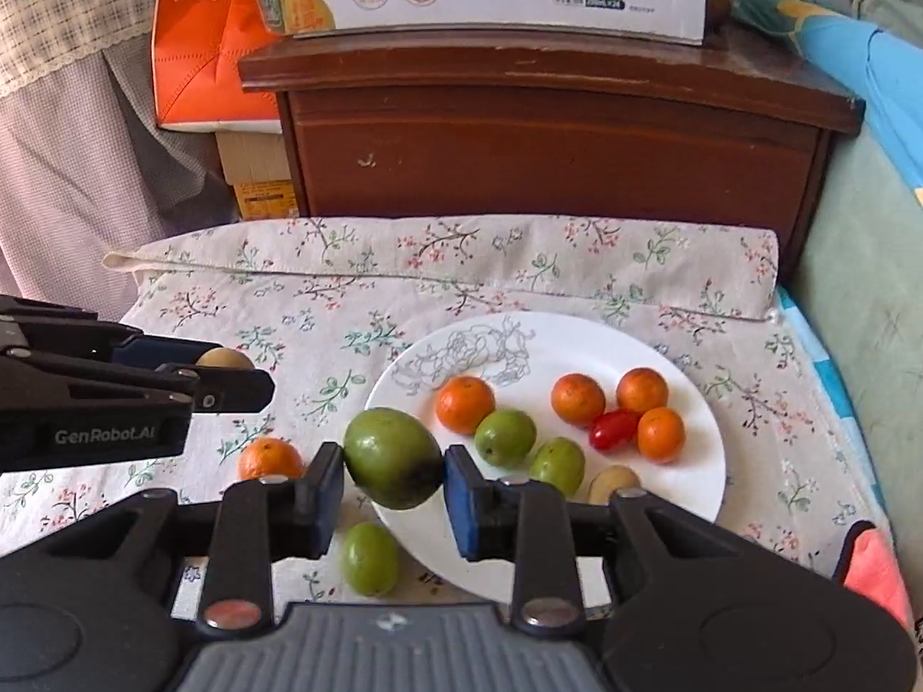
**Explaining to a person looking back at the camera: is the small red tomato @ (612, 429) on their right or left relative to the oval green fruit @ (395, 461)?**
left

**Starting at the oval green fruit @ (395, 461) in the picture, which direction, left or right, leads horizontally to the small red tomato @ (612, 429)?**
right

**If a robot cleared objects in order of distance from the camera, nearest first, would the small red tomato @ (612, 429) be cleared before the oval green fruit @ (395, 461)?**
no

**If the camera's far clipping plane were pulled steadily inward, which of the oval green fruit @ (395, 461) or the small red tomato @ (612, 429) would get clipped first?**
the small red tomato

